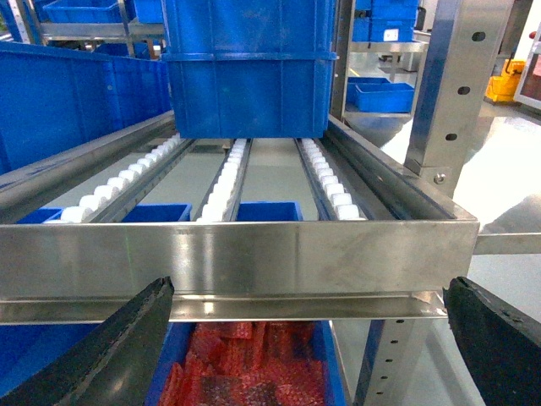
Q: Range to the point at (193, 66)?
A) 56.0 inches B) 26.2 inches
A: B) 26.2 inches
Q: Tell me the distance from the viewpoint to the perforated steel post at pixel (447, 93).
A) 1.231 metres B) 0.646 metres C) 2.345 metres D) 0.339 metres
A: D) 0.339 metres
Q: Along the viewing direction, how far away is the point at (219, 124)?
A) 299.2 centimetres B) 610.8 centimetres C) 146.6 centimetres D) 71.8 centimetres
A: D) 71.8 centimetres
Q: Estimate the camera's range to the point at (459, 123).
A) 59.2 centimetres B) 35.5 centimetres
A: B) 35.5 centimetres
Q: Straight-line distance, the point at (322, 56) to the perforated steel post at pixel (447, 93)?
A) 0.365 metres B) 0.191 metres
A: A) 0.365 metres
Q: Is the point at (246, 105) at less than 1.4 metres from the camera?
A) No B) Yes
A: B) Yes
